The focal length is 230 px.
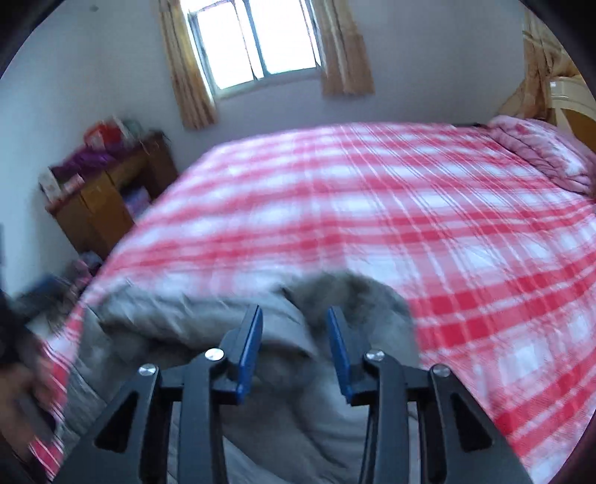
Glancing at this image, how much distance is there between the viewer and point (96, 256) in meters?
1.189

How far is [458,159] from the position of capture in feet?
1.638

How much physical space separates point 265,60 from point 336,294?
6.501ft

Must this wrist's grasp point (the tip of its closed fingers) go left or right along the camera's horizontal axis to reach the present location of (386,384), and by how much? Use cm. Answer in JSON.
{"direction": "right", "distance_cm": 2.9}

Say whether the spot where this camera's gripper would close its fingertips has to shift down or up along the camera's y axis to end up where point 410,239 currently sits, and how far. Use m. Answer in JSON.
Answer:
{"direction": "up", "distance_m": 0.059}

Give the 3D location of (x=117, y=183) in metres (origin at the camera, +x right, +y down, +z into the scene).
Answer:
(-1.257, -0.514, 1.242)

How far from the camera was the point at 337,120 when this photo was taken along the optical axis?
1577 millimetres

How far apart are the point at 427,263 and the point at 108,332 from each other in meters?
0.423

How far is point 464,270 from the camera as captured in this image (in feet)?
0.803

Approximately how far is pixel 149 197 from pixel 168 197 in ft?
4.245

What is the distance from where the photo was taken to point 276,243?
36.8 cm

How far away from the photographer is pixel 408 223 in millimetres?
339

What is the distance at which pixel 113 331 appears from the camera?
0.201 m

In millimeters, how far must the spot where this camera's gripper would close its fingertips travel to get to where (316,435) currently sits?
99

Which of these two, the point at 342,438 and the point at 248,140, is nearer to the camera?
the point at 342,438

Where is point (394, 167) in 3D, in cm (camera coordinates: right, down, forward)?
(26.1, -21.9, 50.7)

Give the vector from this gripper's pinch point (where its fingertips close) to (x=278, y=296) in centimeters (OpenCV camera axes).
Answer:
(-1.4, 0.6, 9.7)

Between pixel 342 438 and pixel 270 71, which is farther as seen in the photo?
pixel 270 71

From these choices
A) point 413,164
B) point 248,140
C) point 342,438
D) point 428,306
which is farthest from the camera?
point 248,140

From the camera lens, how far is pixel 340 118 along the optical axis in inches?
61.56

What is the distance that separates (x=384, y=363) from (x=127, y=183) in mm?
2026

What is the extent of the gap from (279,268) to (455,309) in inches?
9.56

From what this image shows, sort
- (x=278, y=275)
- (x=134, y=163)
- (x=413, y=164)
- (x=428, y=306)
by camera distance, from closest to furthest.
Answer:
1. (x=428, y=306)
2. (x=278, y=275)
3. (x=413, y=164)
4. (x=134, y=163)

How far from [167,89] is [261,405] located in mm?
2284

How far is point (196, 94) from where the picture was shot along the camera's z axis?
4.584 ft

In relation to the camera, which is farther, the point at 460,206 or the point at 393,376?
the point at 460,206

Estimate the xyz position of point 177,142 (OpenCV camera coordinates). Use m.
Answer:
(-1.070, -1.045, 1.761)
